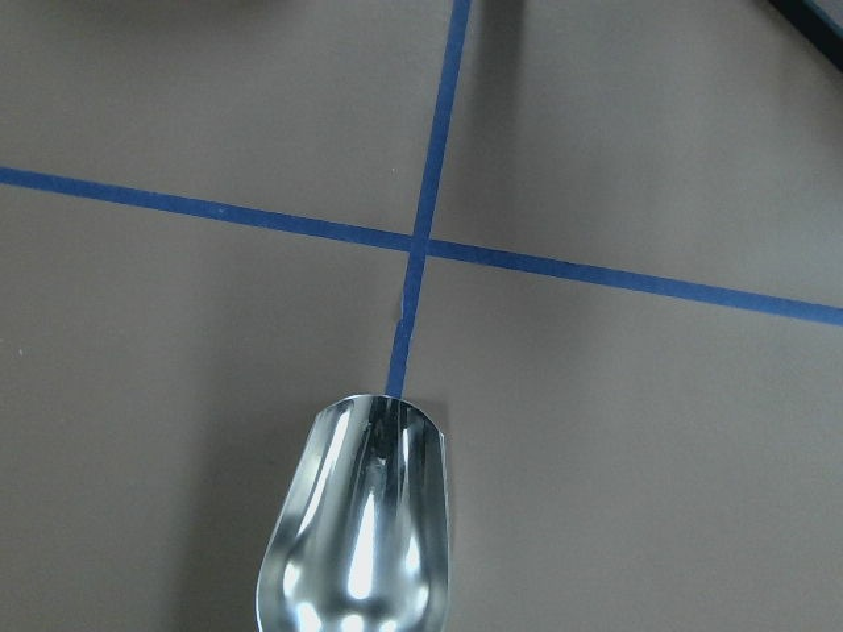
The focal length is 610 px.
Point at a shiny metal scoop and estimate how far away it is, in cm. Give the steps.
Position in the image: (356, 560)
Edge pixels: (281, 513), (447, 513)
Size in pixels = 447 - 281 = 166 px
Physical size ≈ 8.8 cm
Depth = focal length · physical size / size in pixels = 610 · 8.8 / 166 = 32.3 cm
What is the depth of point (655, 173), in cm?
35.6
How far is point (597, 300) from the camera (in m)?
0.353
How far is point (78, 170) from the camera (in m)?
0.360
